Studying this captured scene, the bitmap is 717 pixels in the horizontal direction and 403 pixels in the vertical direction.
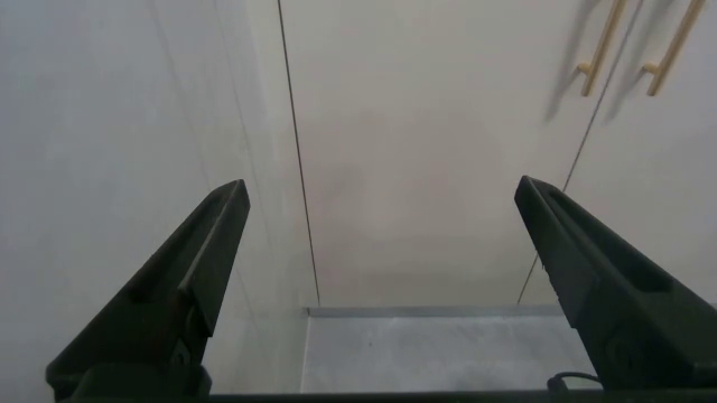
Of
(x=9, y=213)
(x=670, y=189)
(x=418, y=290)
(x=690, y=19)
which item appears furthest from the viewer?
(x=418, y=290)

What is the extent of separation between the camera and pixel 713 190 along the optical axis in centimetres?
54.7

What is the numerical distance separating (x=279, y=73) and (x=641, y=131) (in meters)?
0.48

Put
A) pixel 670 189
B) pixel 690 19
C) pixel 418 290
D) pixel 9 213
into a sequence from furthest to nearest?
pixel 418 290, pixel 670 189, pixel 690 19, pixel 9 213

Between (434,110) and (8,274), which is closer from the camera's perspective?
(8,274)

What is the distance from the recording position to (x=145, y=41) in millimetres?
187

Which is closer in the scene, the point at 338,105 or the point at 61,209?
the point at 61,209

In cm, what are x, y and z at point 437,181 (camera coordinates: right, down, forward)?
(11.6, -3.6, 53.3)

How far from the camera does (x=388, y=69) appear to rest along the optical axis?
1.388 feet

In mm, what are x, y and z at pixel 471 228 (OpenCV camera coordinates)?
(186, 37, 599)

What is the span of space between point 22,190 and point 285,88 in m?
0.34

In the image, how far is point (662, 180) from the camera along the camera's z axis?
0.54 meters

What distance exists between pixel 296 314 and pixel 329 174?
0.964 feet

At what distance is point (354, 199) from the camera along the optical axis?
0.55 metres

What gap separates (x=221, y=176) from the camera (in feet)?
0.96

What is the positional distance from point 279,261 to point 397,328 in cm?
37.0

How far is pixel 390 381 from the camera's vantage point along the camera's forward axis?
2.333 feet

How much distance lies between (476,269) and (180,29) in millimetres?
599

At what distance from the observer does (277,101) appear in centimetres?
44.5

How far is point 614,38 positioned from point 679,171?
0.25m

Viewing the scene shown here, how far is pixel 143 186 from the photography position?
190 millimetres

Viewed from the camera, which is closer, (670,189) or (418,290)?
(670,189)

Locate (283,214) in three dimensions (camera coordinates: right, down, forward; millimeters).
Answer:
(-113, 12, 555)
